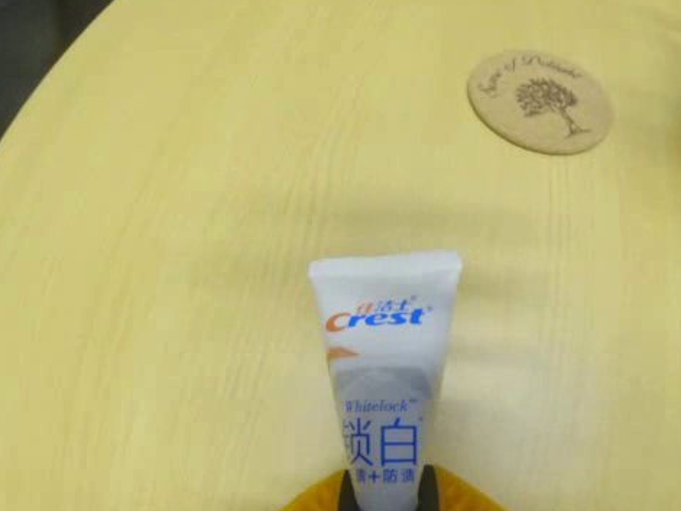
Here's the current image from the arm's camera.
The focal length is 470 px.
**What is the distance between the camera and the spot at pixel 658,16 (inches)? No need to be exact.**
Roughly 13 inches from the viewpoint.

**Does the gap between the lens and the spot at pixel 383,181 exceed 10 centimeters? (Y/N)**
Y

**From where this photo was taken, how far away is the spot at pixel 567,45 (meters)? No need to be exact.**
That's 0.30 meters.

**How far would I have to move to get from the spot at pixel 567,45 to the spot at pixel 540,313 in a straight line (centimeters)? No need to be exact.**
Approximately 25 centimeters.

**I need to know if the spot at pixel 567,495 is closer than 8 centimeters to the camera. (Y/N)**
N

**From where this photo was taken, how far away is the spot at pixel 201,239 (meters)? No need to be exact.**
0.25 meters or so.

